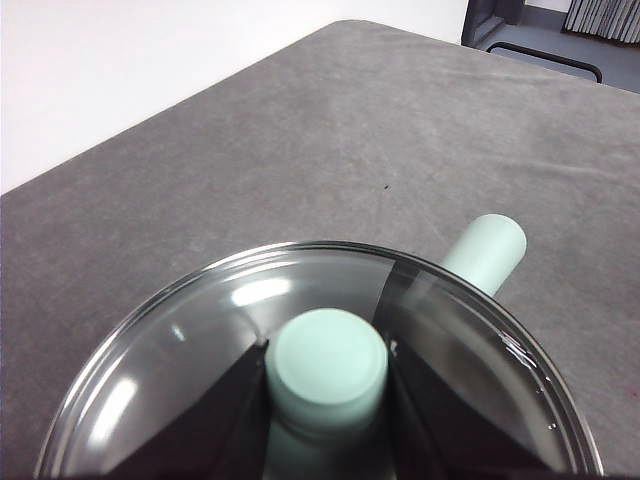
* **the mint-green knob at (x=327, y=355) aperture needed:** 1.1 in
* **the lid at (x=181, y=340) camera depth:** 6.6 in
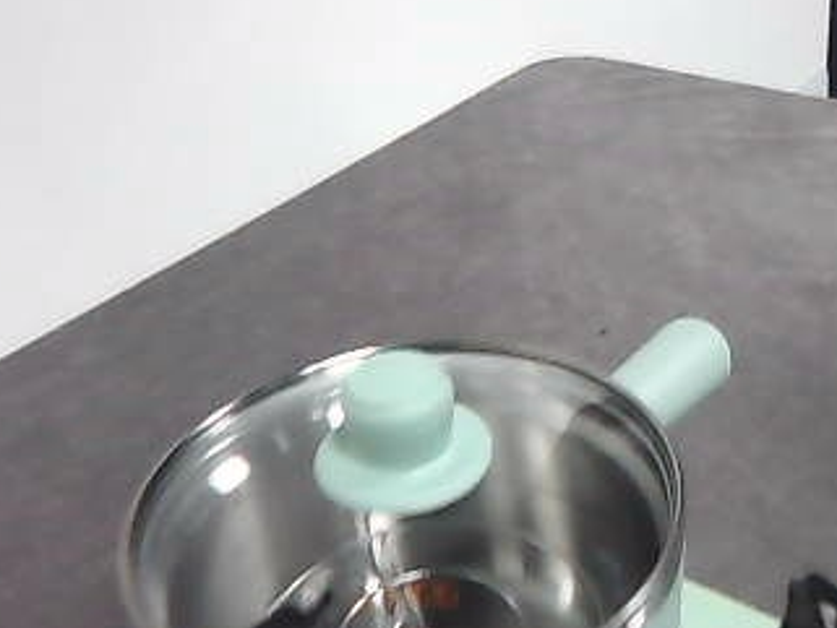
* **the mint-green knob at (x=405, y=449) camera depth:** 12.5 in
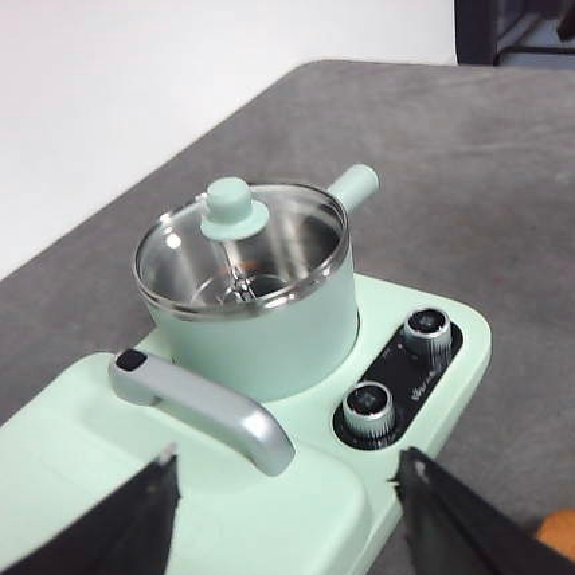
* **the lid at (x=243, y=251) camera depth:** 18.2 in
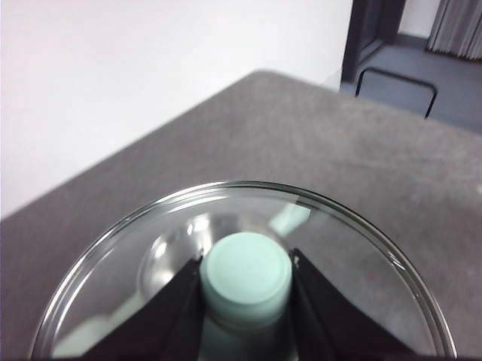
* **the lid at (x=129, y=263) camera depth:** 6.5 in
